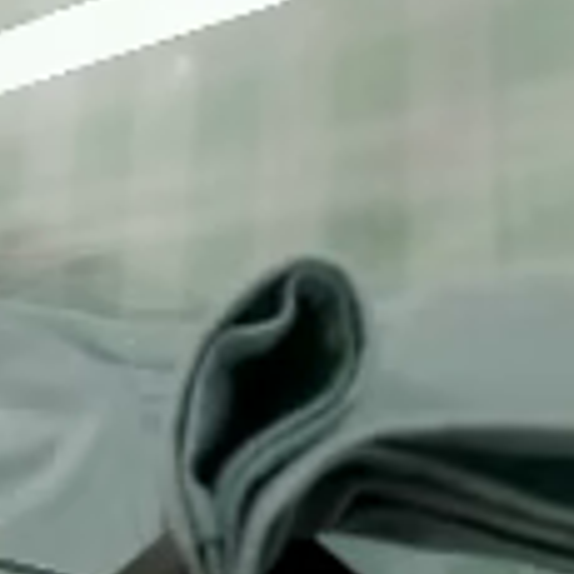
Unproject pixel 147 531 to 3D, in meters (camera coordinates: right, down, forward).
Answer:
(-0.062, 0.108, 0.502)

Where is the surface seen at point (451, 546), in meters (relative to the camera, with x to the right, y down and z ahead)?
(0.063, 0.100, 0.440)

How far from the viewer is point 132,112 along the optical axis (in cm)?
58.5

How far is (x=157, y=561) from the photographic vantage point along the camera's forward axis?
0.548 feet

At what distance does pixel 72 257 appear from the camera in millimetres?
583

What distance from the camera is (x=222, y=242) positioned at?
534mm

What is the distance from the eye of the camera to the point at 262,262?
51.9cm

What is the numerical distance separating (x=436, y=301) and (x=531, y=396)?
5.9cm

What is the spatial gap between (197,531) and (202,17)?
43.5cm

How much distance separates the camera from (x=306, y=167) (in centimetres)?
51.9

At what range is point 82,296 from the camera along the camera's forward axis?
1.874 ft

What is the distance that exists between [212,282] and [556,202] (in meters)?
0.16

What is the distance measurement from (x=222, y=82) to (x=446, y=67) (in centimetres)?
11.8

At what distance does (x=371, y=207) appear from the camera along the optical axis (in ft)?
1.63

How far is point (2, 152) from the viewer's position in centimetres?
63.1

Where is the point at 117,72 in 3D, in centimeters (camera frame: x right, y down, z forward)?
(-8.9, -11.2, 59.8)

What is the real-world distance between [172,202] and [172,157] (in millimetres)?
24

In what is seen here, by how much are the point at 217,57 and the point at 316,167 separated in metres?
0.09
